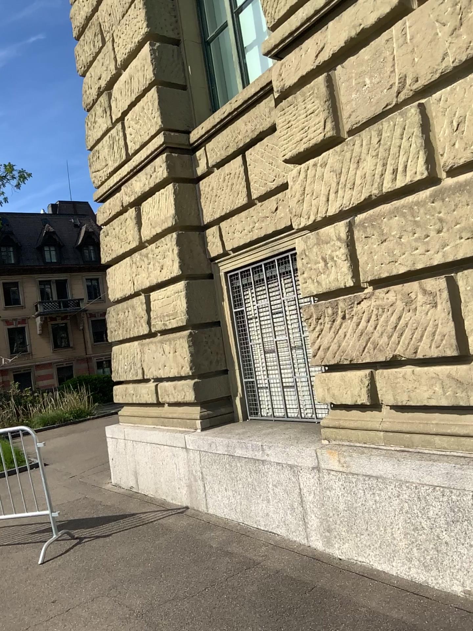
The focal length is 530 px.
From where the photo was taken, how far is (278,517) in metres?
3.95

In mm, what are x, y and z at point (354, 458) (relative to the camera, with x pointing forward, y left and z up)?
(3410, -774, -971)

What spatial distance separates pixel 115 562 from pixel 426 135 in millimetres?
3621

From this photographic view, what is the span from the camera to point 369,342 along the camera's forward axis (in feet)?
11.0

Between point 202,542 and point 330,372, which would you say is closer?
point 330,372

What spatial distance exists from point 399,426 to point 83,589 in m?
2.39

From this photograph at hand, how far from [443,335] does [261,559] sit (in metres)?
1.94

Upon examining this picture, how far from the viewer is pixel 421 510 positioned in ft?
9.78

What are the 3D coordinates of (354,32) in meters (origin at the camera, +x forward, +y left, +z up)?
(3.35, -0.76, 1.76)

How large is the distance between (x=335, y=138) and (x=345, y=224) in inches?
23.1

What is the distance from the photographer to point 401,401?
3.20m

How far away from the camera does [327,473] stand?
11.7 feet

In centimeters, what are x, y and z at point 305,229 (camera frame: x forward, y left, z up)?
(375, -50, 57)

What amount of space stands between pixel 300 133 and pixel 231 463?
2697 millimetres

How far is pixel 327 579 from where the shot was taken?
10.5ft

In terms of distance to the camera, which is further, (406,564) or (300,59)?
(300,59)

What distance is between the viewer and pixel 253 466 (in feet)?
13.8

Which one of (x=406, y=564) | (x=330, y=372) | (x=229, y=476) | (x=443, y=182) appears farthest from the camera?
(x=229, y=476)

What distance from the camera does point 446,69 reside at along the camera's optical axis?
9.39 ft

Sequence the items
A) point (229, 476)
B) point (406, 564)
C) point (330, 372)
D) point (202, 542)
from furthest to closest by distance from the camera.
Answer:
point (229, 476), point (202, 542), point (330, 372), point (406, 564)

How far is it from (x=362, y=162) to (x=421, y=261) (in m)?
0.77

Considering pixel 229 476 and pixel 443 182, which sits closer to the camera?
pixel 443 182

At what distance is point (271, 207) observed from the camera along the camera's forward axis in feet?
15.2
